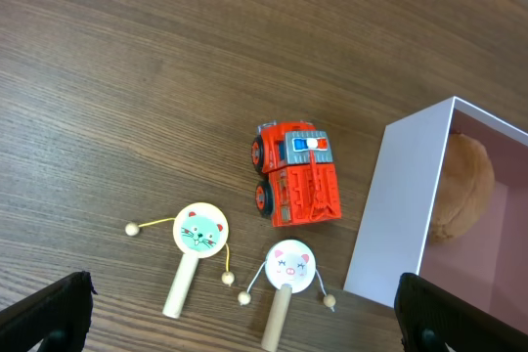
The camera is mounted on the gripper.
**How wide does the red toy car measure?
1. 40 mm
2. 60 mm**
2

**What's the real length of the red toy car, longest dimension?
1. 89 mm
2. 53 mm
3. 148 mm**
1

**Give me the depth of the brown plush.
1. 548 mm
2. 274 mm**
2

